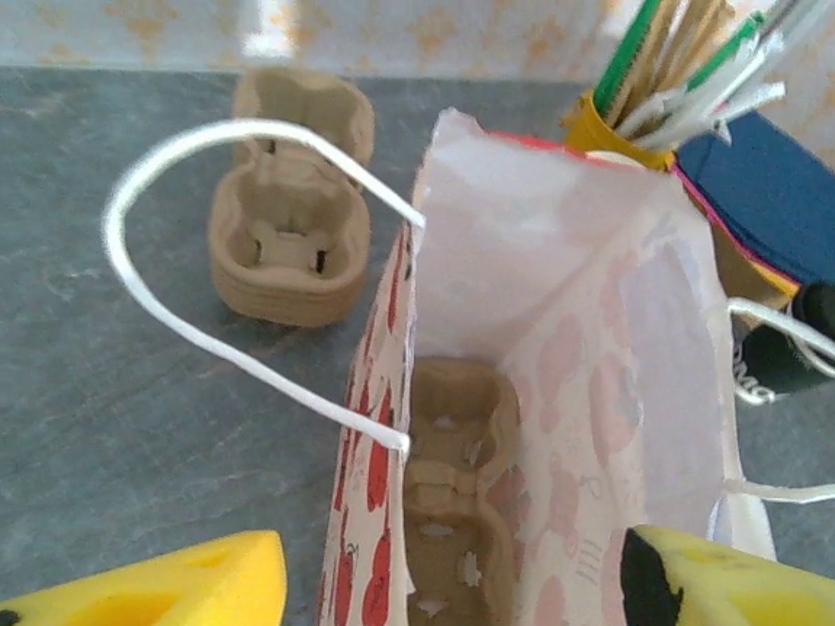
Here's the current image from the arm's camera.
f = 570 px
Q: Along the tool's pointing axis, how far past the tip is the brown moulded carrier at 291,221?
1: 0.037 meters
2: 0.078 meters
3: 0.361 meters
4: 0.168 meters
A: 3: 0.361 meters
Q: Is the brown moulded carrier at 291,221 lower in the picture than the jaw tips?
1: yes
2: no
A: 2: no
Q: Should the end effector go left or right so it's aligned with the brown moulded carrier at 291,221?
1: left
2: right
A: 1: left
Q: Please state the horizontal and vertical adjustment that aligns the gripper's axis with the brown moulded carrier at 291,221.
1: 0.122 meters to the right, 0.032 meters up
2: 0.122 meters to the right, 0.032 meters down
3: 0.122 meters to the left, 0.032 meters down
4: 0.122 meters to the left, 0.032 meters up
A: 3: 0.122 meters to the left, 0.032 meters down
